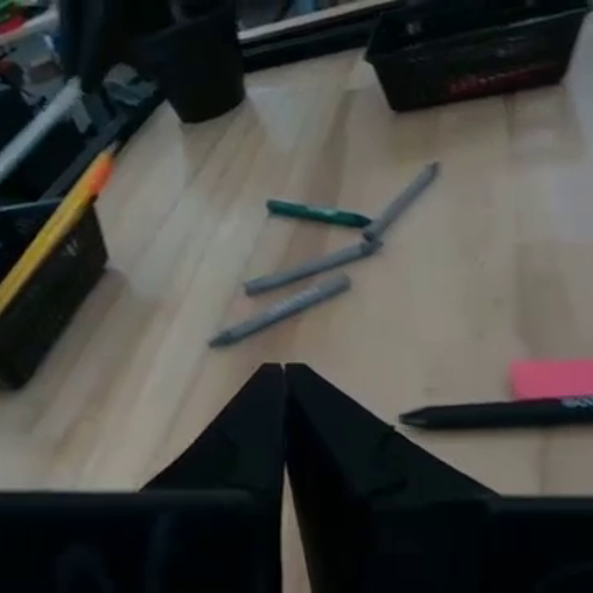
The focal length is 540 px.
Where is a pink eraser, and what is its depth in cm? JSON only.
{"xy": [578, 378], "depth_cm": 21.5}
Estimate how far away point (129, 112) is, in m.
0.63
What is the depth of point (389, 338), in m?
0.27
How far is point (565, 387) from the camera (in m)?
0.21
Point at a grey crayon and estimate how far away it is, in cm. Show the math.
Pixel: (333, 287)
Opposite edges: (209, 344), (348, 279)
Span in pixels = √((348 - 209)² + (344 - 279)²) = 153 px
Actual span ≈ 8.8 cm
Distance = focal length · actual span / span in pixels = 540 · 8.8 / 153 = 31.1 cm
